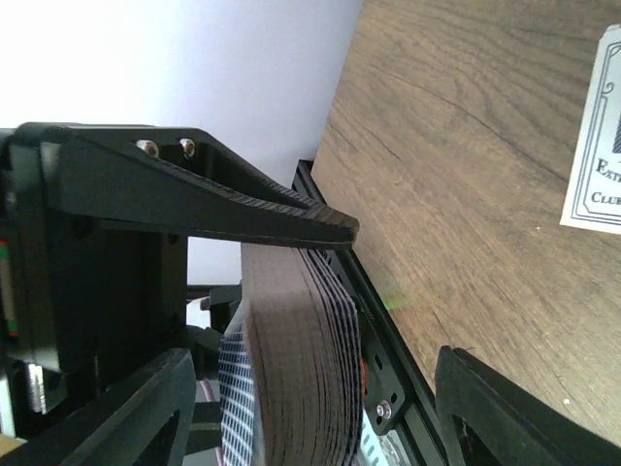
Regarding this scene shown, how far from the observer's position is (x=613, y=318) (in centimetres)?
18.0

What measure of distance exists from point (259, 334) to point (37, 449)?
1.38 inches

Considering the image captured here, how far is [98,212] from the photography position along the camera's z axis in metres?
0.094

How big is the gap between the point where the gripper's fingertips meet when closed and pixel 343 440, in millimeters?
20

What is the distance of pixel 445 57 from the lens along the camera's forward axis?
301 millimetres

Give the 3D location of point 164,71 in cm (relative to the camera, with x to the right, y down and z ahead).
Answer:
(-18.2, -20.4, 47.4)

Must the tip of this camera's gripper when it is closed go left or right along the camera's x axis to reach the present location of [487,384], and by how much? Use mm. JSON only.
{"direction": "right", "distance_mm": 31}

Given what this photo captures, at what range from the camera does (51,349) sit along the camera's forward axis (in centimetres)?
10.5

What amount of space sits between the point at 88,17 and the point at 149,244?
0.419m

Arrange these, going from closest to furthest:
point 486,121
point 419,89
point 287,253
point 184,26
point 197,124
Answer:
point 287,253, point 486,121, point 419,89, point 184,26, point 197,124

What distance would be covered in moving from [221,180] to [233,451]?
0.085m

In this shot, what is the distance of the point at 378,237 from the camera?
1.243 feet

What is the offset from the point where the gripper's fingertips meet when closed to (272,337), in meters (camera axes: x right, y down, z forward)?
(-0.008, -0.015, -0.026)

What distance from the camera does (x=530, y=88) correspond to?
22.9cm

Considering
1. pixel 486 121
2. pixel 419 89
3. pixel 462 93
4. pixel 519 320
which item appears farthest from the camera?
pixel 419 89

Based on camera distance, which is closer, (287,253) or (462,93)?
(287,253)

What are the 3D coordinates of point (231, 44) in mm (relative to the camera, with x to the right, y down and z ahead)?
(-98, -239, 476)

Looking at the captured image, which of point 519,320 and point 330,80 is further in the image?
point 330,80

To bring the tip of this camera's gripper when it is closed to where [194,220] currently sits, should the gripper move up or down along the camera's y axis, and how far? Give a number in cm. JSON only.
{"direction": "up", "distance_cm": 3.7}

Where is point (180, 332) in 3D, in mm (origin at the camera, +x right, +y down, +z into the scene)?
(-55, 43, 163)

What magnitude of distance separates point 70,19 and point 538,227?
50.3 cm

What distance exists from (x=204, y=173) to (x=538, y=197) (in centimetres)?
19.2

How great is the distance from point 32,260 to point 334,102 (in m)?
0.447

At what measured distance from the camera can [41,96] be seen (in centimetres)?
45.4

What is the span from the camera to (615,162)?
0.543 feet

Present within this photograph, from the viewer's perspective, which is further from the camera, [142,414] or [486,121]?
[486,121]

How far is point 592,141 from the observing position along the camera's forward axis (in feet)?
0.575
